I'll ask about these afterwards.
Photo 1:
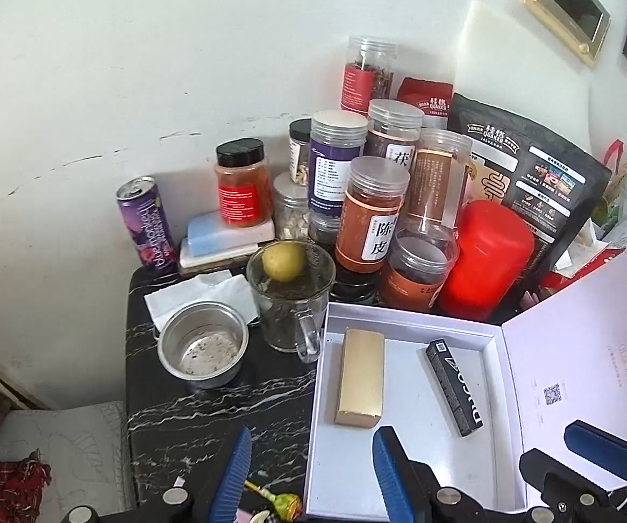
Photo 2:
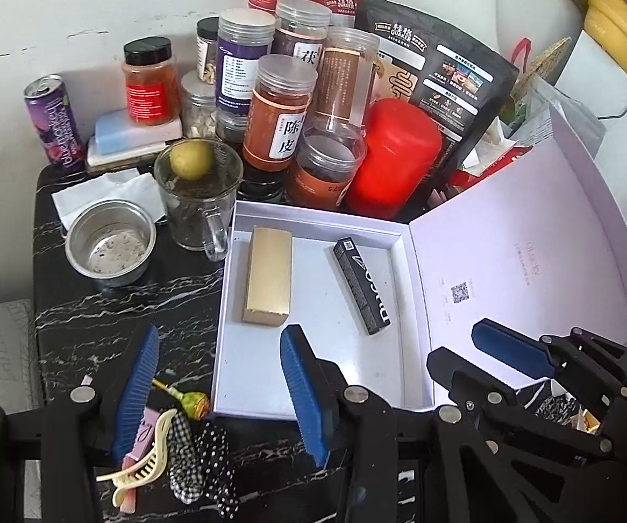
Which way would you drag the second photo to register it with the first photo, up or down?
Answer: down
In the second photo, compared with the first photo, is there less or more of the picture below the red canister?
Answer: more
